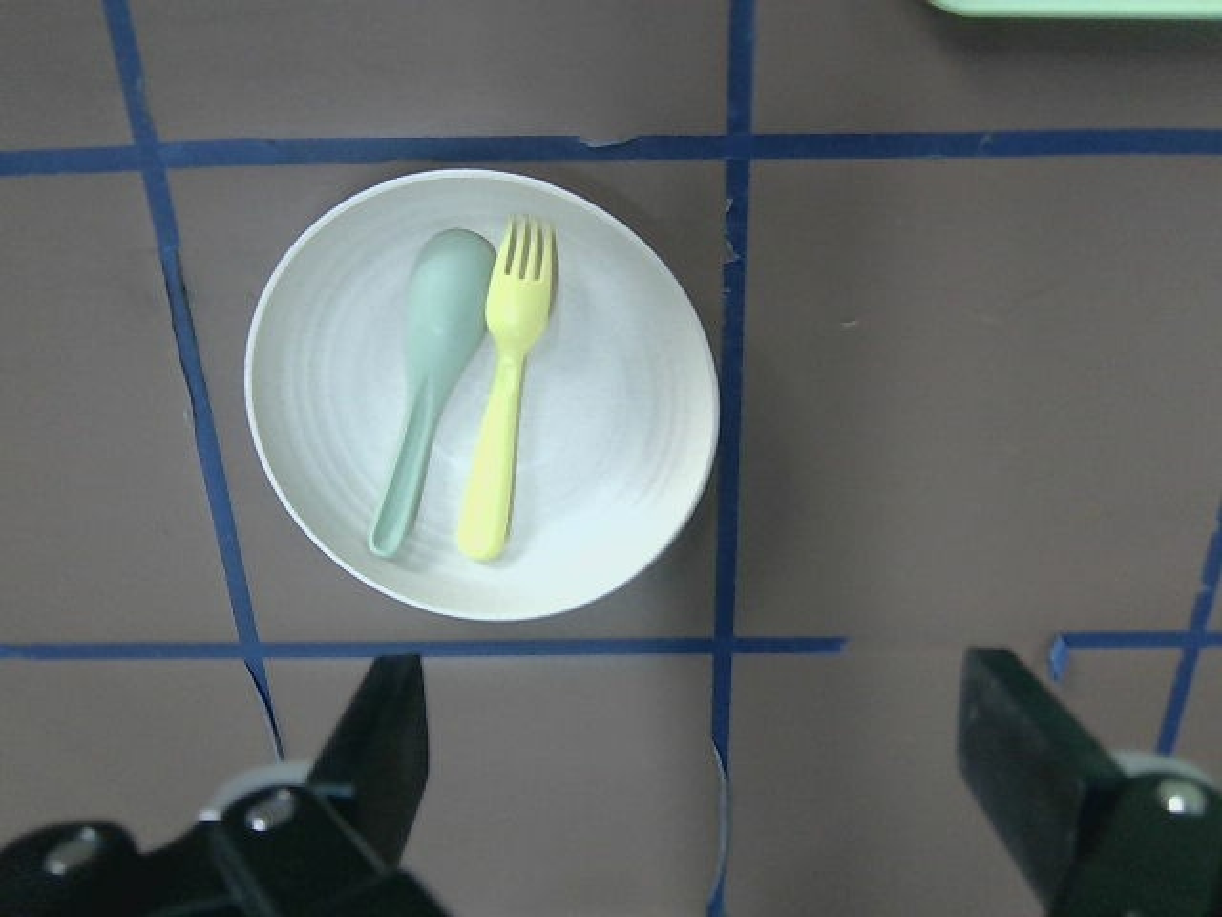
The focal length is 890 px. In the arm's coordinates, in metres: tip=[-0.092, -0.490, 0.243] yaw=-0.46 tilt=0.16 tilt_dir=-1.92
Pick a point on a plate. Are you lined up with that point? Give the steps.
Plate: pixel (617, 440)
Where the gripper would land: (654, 344)
Gap right in the picture ≈ -0.017 m
Gap up in the picture ≈ -0.045 m
Picture right, in the arm's axes = (cos(yaw), sin(yaw)) = (cos(-0.46), sin(-0.46)) = (0.896, -0.444)
Picture up, in the arm's axes = (-sin(yaw), cos(yaw)) = (0.444, 0.896)
Move = gap right × picture right + gap up × picture up = -0.017 × (0.896, -0.444) + (-0.045) × (0.444, 0.896) = (-0.035, -0.033) m
Target = tip + move = (-0.092, -0.490) + (-0.035, -0.033) = (-0.127, -0.523) m
Length of the move = √((-0.035)² + (-0.033)²) = 0.048 m
Lined up (within 0.02 m)? 0.048 ≥ 0.02, so no
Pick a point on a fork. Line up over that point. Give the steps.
Fork: pixel (516, 310)
Where the gripper would land: (654, 344)
Gap right in the picture ≈ -0.057 m
Gap up in the picture ≈ 0.019 m
Picture right, in the arm's axes = (cos(yaw), sin(yaw)) = (cos(-0.46), sin(-0.46)) = (0.896, -0.444)
Picture up, in the arm's axes = (-sin(yaw), cos(yaw)) = (0.444, 0.896)
Move = gap right × picture right + gap up × picture up = -0.057 × (0.896, -0.444) + 0.019 × (0.444, 0.896) = (-0.043, 0.042) m
Target = tip + move = (-0.092, -0.490) + (-0.043, 0.042) = (-0.135, -0.448) m
Length of the move = √((-0.043)² + 0.042²) = 0.060 m
Lined up before the move (within 0.02 m)? 0.060 ≥ 0.02, so no
